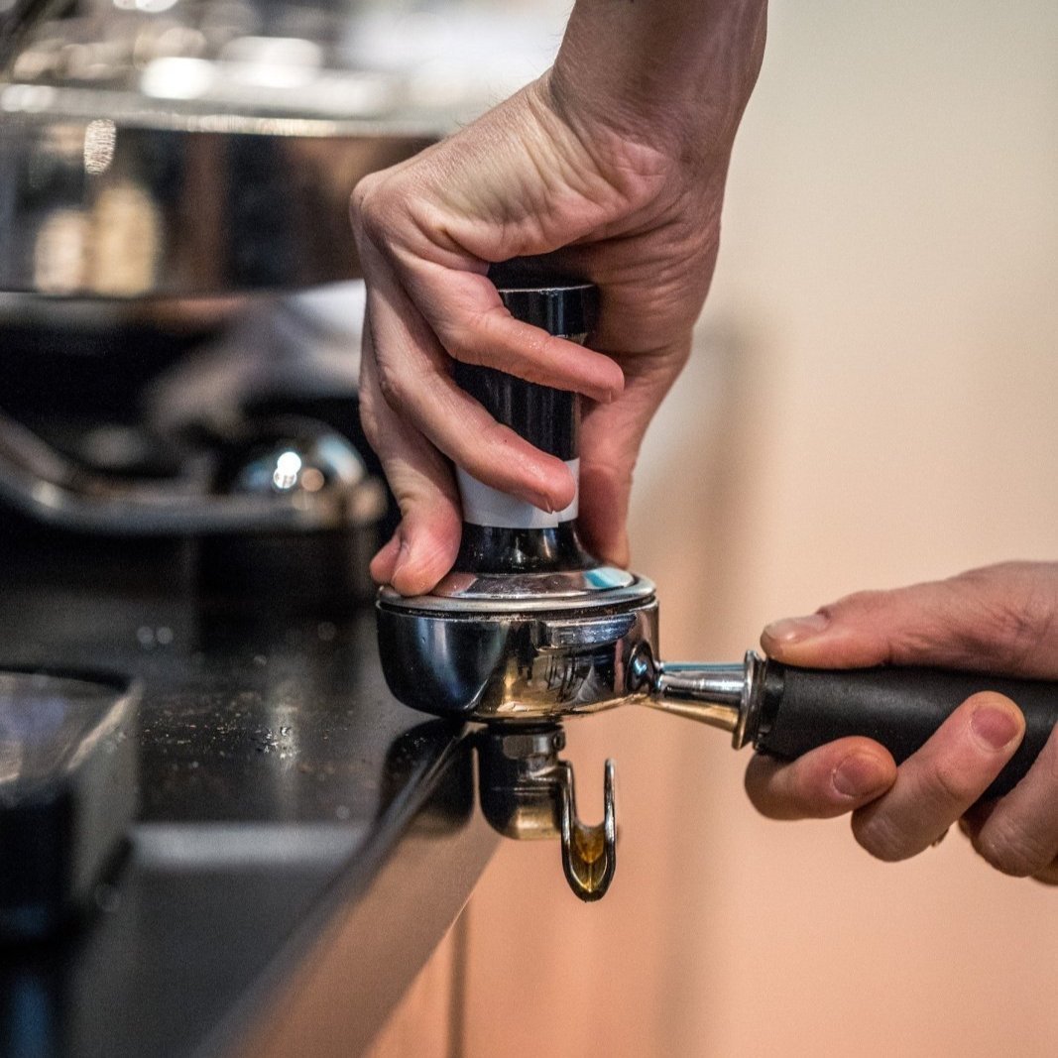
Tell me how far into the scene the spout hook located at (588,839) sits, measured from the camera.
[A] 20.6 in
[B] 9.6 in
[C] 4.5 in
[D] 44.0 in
A
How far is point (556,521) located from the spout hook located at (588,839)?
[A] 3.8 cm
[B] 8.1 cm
B
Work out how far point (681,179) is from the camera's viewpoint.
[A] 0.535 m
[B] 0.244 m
A
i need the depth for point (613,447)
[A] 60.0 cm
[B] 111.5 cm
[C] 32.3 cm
A
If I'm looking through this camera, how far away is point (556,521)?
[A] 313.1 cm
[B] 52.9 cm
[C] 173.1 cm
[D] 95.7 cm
B
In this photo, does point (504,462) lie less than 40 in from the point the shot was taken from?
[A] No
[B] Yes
B
